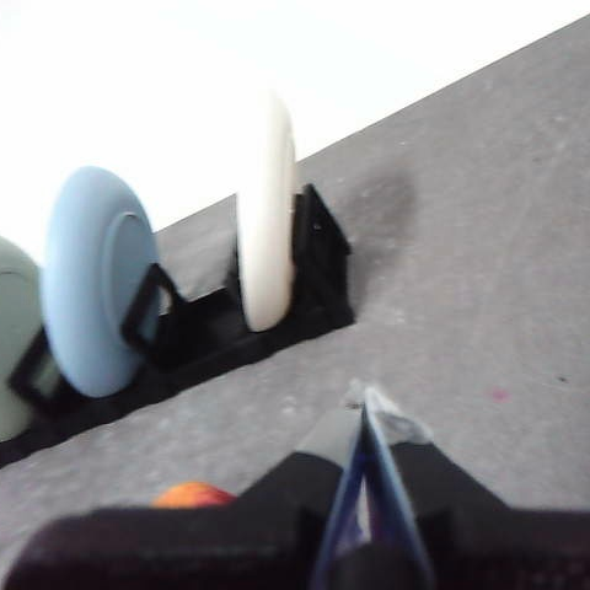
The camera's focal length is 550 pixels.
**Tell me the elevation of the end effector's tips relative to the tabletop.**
The drop is 16.7 centimeters.

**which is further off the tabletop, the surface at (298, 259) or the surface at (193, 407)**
It's the surface at (298, 259).

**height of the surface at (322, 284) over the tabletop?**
Its height is 4.1 centimeters.

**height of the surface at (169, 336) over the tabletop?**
It's 2.2 centimeters up.

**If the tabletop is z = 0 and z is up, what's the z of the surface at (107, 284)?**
Its height is 11.4 centimeters.

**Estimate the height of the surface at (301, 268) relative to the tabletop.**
It's 6.1 centimeters up.

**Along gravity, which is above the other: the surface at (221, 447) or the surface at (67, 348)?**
It's the surface at (67, 348).

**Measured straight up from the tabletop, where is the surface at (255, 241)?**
Its height is 11.0 centimeters.

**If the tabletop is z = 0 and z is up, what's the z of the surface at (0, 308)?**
It's 11.8 centimeters up.

